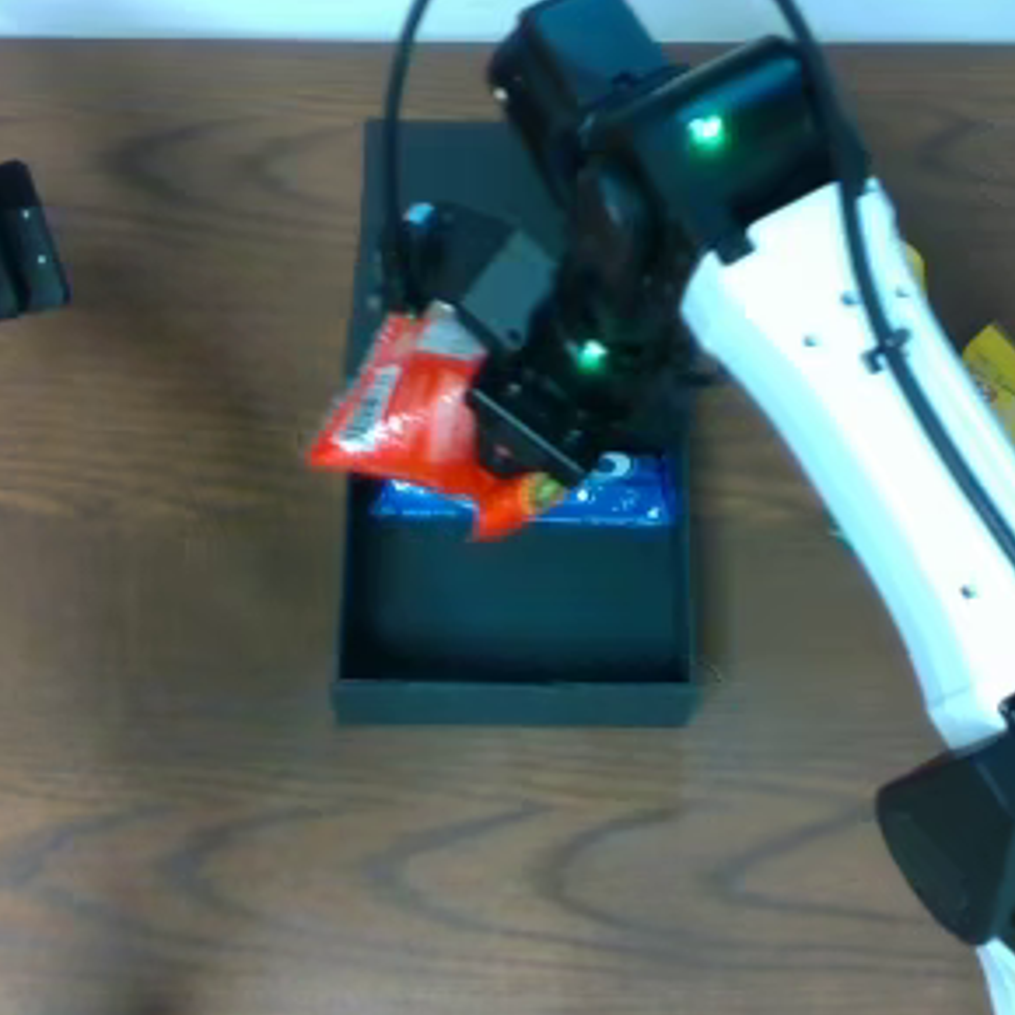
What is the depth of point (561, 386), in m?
0.67
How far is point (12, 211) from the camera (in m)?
0.74
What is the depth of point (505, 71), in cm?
61.0
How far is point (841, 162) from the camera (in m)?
0.52
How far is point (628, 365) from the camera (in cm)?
64.2
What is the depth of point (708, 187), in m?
0.51
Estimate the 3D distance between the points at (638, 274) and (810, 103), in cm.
8.0
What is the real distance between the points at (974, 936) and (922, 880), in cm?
2.9
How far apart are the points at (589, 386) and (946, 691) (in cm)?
21.8
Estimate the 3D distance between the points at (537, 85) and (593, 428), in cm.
14.2
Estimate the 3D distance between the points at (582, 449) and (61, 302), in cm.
26.2
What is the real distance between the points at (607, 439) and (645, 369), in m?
0.04
